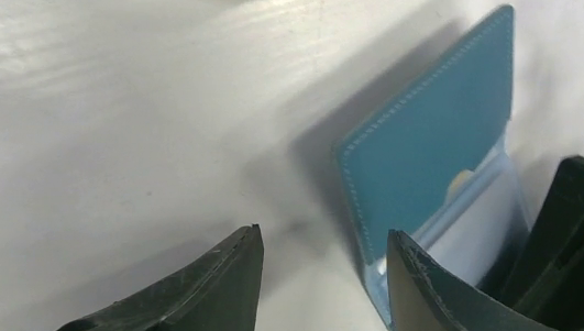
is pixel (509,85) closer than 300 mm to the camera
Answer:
Yes.
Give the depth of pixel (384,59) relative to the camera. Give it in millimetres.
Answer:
Its depth is about 192 mm.
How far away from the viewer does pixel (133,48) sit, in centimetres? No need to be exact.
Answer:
It's roughly 14 cm from the lens.
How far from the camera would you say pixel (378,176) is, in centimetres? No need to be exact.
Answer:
Estimated at 16 cm.
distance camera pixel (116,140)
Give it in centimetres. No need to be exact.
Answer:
Roughly 14 cm from the viewpoint.
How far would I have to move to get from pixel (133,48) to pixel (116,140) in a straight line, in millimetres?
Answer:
They're about 27 mm apart.
